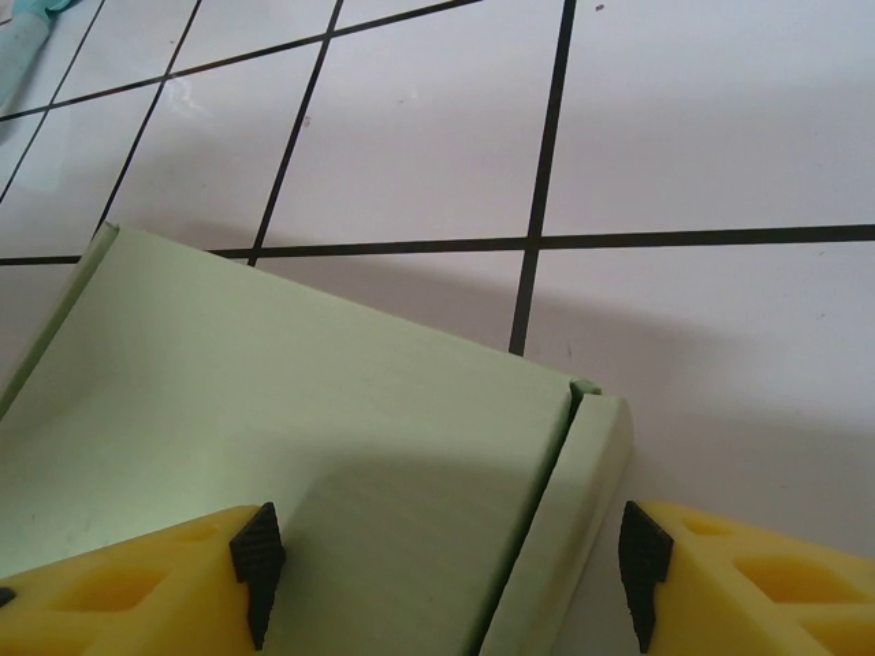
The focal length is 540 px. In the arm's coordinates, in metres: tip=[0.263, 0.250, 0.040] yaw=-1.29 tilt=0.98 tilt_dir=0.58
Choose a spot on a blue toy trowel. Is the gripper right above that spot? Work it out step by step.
Blue toy trowel: at (22, 37)
Where the gripper would land: (449, 533)
Gap right in the image ~ -0.279 m
Gap up in the image ~ 0.301 m
Image right, in the arm's axes = (cos(yaw), sin(yaw)) = (cos(-1.29), sin(-1.29)) = (0.277, -0.961)
Image up, in the arm's axes = (-sin(yaw), cos(yaw)) = (0.961, 0.277)
Move = gap right * image right + gap up * image up = -0.279 * (0.277, -0.961) + 0.301 * (0.961, 0.277) = (0.212, 0.351) m
Goal = tip + move = (0.263, 0.250) + (0.212, 0.351) = (0.475, 0.601) m
Length of the move = sqrt(0.212**2 + 0.351**2) = 0.410 m
Lined up (within 0.02 m)? 0.410 >= 0.02, so no
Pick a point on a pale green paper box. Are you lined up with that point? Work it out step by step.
Pale green paper box: at (439, 472)
Where the gripper would land: (449, 533)
Gap right in the image ~ 0.002 m
Gap up in the image ~ 0.009 m
Image right, in the arm's axes = (cos(yaw), sin(yaw)) = (cos(-1.29), sin(-1.29)) = (0.277, -0.961)
Image up, in the arm's axes = (-sin(yaw), cos(yaw)) = (0.961, 0.277)
Move = gap right * image right + gap up * image up = 0.002 * (0.277, -0.961) + 0.009 * (0.961, 0.277) = (0.009, 0.001) m
Goal = tip + move = (0.263, 0.250) + (0.009, 0.001) = (0.272, 0.251) m
Length of the move = sqrt(0.009**2 + 0.001**2) = 0.009 m
Lined up (within 0.02 m)? 0.009 < 0.02, so yes
